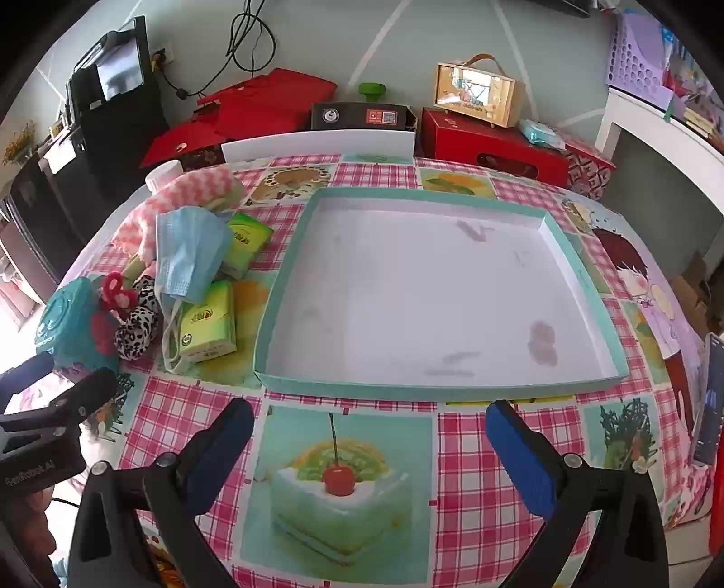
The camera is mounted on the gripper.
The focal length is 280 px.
> Looking at this photo, what's the depth of point [199, 334]? No need to be exact.
roughly 187 mm
> Tell me the distance from the viewpoint to point [587, 453]. No need to be exact.
roughly 145 mm
> If I'm looking through this camera, how far away is point [393, 538]? No need to be exact.
roughly 126 mm
> please estimate depth for point [140, 376]
No need to be exact.
roughly 190 mm
> Depth reading at point [207, 226]? No need to be exact.
roughly 196 mm
